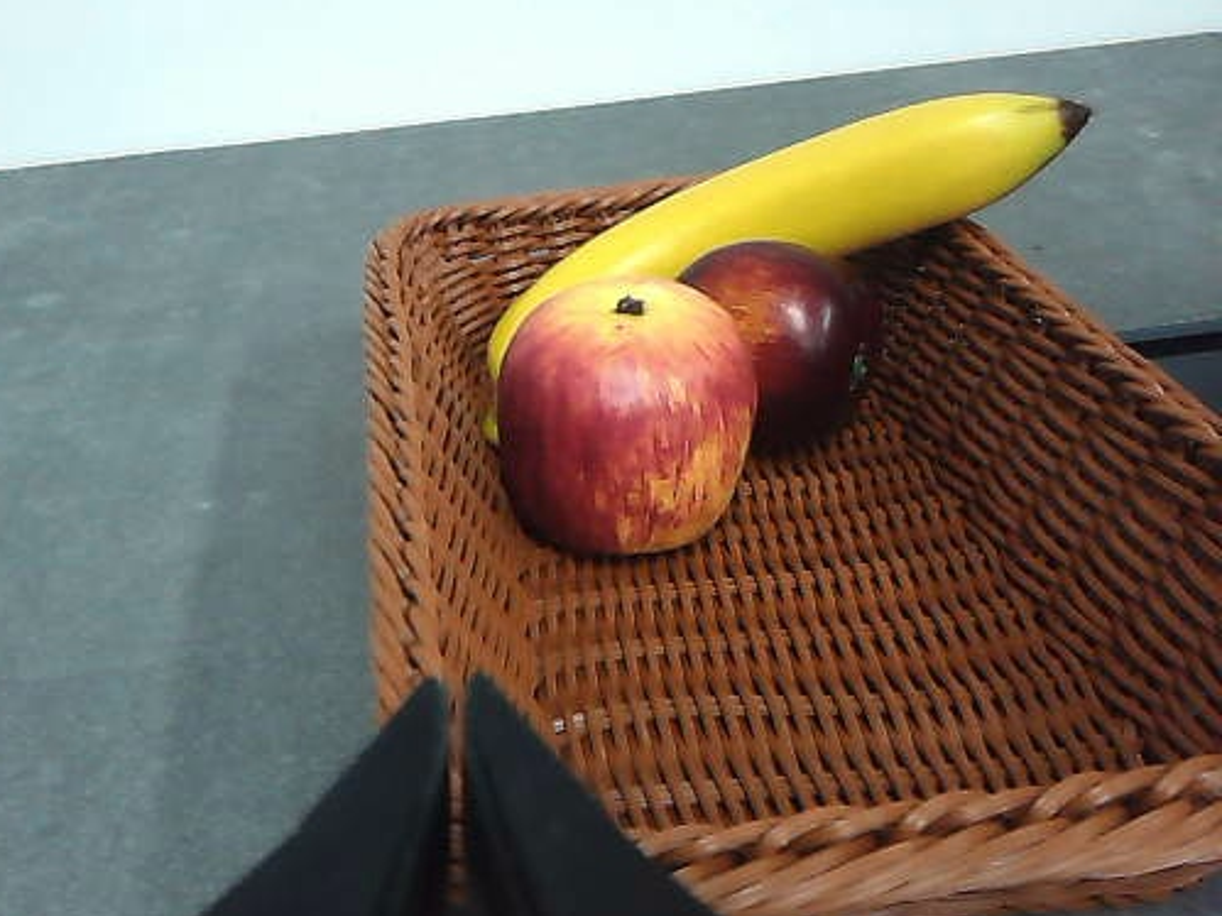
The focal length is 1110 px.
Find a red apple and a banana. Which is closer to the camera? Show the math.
Red apple: pixel (625, 380), depth ≈ 27.4 cm
Banana: pixel (909, 170), depth ≈ 33.6 cm
Comparison: 27.4 < 33.6
Answer: red apple
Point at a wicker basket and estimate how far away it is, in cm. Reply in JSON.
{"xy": [919, 691], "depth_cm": 26.4}
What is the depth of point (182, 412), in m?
0.419
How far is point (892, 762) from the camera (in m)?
0.247
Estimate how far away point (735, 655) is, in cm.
27.9
